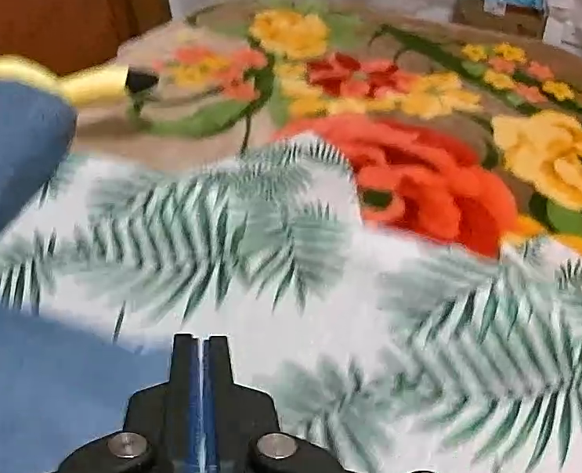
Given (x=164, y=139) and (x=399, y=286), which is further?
(x=164, y=139)

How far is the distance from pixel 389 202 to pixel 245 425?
1.859ft

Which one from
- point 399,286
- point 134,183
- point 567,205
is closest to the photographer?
point 399,286

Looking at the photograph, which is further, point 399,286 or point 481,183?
point 481,183

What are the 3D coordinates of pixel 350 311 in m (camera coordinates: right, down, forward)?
(0.028, 0.034, 0.221)

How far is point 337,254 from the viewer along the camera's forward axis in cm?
23.8

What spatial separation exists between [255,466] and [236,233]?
0.179 m

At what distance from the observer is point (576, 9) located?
4.175 ft

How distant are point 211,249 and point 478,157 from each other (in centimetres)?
57.9

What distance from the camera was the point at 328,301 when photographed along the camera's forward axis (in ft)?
0.737

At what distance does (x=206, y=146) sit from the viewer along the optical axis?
0.721m

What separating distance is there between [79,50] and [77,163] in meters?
0.688

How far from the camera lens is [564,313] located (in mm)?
225

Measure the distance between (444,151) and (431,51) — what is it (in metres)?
0.383

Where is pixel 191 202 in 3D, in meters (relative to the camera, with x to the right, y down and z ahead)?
(-0.056, -0.019, 0.267)

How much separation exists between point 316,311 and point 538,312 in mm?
117

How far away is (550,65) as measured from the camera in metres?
0.940

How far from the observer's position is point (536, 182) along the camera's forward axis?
65.6cm

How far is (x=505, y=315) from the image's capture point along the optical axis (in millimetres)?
222

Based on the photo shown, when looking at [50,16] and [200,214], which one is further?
[50,16]

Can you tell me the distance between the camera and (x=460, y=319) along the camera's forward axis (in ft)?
0.725

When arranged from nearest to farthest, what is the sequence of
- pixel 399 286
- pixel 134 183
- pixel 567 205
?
pixel 399 286 → pixel 134 183 → pixel 567 205

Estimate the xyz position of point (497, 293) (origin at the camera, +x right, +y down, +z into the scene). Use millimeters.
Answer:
(105, 28, 227)
